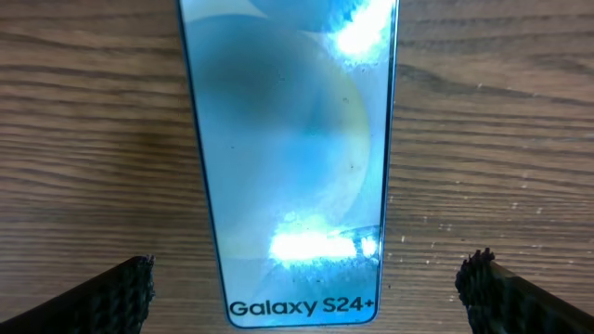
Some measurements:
From the fingertips, the distance to the phone comes to 3.7cm.
